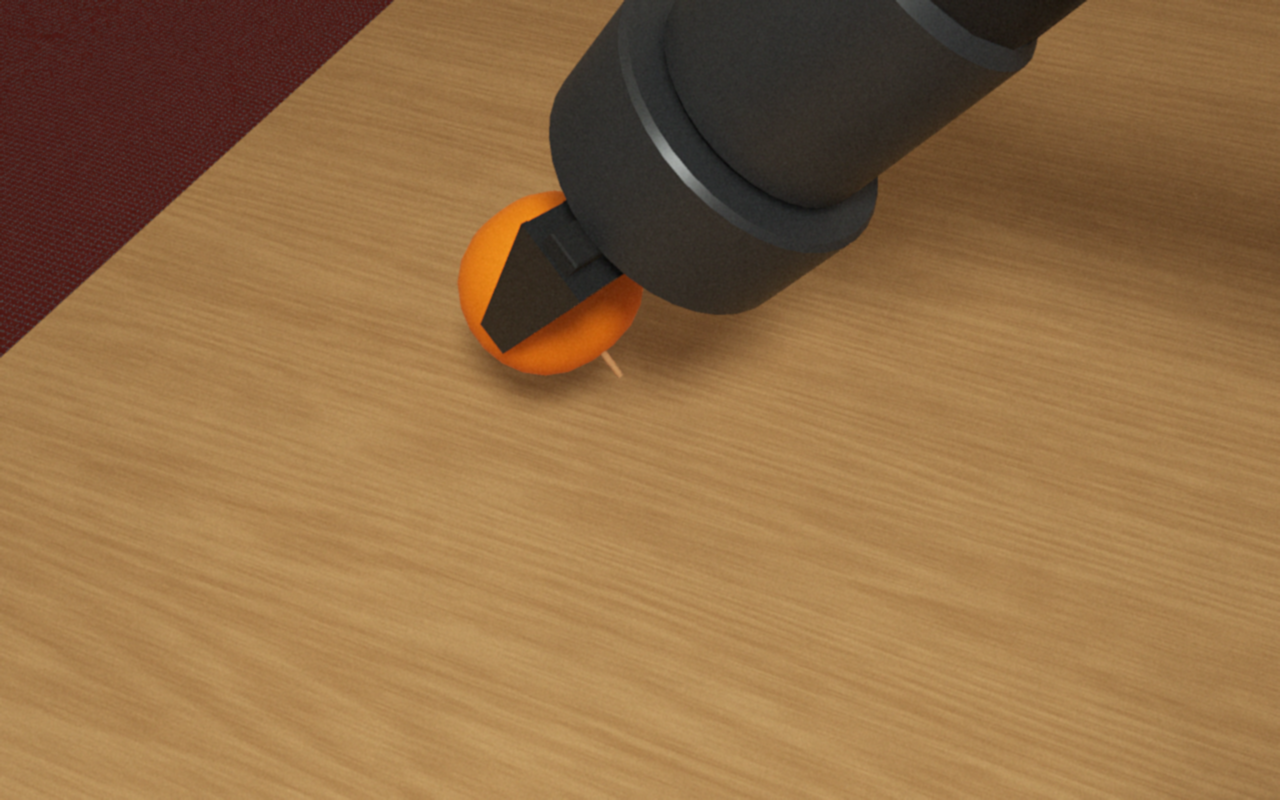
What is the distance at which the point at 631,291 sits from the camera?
28.8 cm

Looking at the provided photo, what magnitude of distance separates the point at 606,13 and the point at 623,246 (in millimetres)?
431

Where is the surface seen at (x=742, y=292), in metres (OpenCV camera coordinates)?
(0.026, -0.027, 0.226)

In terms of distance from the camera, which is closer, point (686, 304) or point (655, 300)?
point (686, 304)

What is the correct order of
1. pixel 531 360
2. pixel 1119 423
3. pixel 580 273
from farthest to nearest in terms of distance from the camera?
pixel 1119 423 > pixel 531 360 > pixel 580 273

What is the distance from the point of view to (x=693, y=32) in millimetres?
193

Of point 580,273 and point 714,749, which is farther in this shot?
point 714,749

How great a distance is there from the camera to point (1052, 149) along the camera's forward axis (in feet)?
1.66

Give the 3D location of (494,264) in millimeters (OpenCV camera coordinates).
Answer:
(-45, -42, 275)

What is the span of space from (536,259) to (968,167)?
1.154ft

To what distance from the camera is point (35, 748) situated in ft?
0.94

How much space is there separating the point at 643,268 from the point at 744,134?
43 mm

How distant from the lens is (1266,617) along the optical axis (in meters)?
0.33

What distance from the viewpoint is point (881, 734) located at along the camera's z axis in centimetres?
29.7

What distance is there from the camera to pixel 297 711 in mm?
296

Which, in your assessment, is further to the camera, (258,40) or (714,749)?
(258,40)

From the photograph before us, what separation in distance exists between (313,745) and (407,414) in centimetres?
13.7

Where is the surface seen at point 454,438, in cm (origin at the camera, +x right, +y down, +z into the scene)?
(-7.7, 1.6, 36.8)

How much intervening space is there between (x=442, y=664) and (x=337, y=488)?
88mm

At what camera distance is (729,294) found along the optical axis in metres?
0.23

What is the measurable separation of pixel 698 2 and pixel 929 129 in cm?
5.7

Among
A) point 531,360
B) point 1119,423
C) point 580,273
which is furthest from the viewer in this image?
point 1119,423

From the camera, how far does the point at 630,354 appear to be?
1.313ft
